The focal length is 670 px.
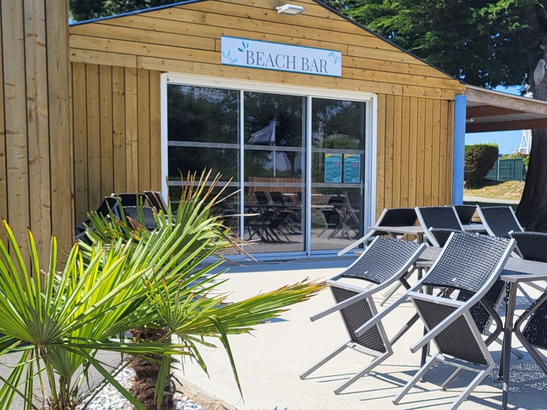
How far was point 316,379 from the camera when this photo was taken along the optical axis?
3.85 metres

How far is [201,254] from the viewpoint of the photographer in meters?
2.50

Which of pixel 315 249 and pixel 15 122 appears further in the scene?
pixel 315 249

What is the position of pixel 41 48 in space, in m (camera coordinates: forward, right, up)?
(5.11, -1.69, 1.15)

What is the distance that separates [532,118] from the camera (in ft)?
42.0

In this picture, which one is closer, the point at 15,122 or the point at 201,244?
the point at 201,244

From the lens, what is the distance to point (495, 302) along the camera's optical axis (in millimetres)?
3914

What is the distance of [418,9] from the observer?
15.2m

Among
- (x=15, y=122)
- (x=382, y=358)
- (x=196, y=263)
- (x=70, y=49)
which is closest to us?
(x=196, y=263)

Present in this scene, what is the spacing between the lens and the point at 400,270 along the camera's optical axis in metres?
3.79

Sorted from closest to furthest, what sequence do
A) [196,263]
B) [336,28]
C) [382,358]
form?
[196,263]
[382,358]
[336,28]

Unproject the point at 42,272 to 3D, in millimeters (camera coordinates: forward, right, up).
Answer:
(2145, -706, -208)

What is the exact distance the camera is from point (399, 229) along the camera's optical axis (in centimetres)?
651

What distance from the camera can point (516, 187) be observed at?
91.5 feet

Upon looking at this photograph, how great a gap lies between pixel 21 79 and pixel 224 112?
392 centimetres

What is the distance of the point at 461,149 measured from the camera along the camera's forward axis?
10.4m

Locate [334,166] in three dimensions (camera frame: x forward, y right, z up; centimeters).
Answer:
(955, 88, 55)

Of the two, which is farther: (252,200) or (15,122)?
(252,200)

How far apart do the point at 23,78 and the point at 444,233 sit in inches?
129

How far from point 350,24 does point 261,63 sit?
152cm

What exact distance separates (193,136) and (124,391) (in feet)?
22.6

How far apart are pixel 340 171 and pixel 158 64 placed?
2.96m

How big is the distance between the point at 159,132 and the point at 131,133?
35 cm
